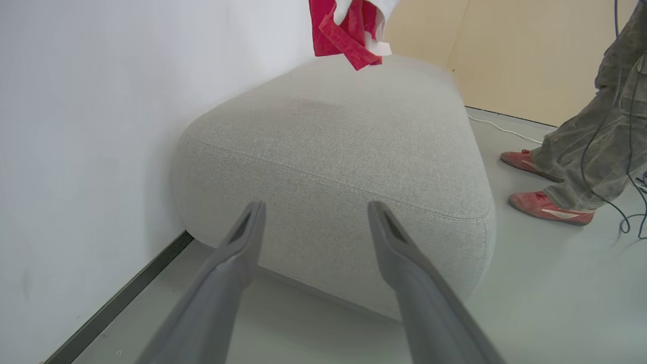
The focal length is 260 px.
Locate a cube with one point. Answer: Cube not found
What distance separates point 312,81 from the camera, in centimetres? A rough figure will do. Answer: About 63 cm
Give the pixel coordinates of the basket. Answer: Not in the image
